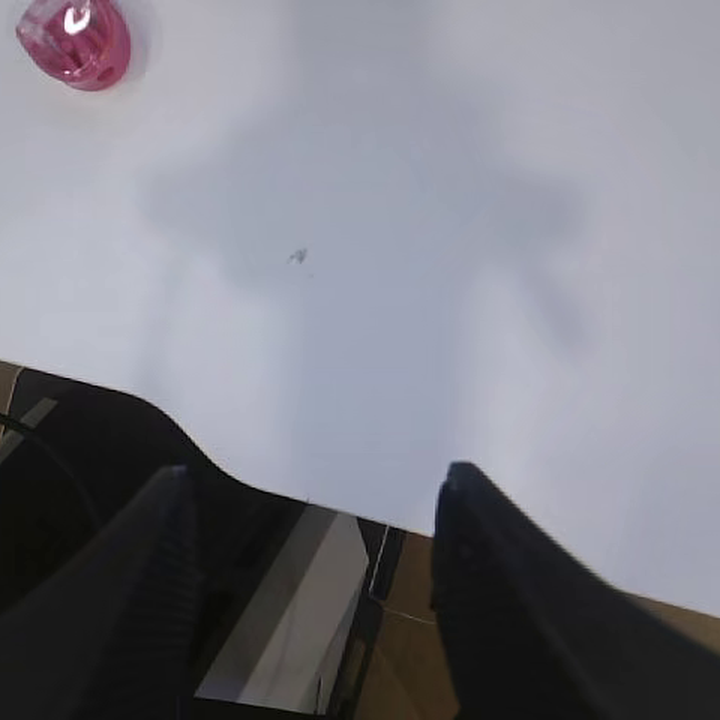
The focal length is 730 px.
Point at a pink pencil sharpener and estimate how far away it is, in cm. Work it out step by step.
Pixel: (75, 38)
Edges: (23, 45), (129, 45)
Span in the image = 129 − 23 = 106 px
True span ≈ 4.0 cm
Depth = focal length × true span ÷ span in the image = 730 × 4.0 ÷ 106 = 27.5 cm
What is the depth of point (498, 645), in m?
0.087
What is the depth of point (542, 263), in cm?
28.0
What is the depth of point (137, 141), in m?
0.302
